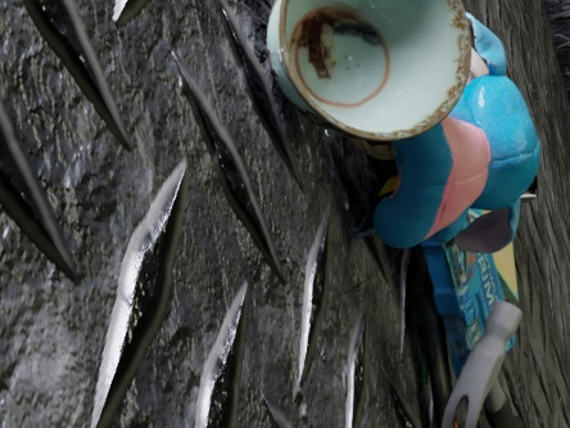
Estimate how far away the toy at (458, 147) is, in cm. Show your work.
Edges: (475, 17), (387, 246)
True size ≈ 21.5 cm
Apparent size = √((475 - 387)² + (246 - 17)²) = 245 px
Focal length ≈ 1180 px
Depth = focal length · true size / apparent size = 1180 · 21.5 / 245 = 103.6 cm
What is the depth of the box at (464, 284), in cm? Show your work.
Edges: (427, 242), (455, 375)
True size ≈ 13.6 cm
Apparent size = √((455 - 427)² + (375 - 242)²) = 136 px
Depth = focal length · true size / apparent size = 1180 · 13.6 / 136 = 118.0 cm
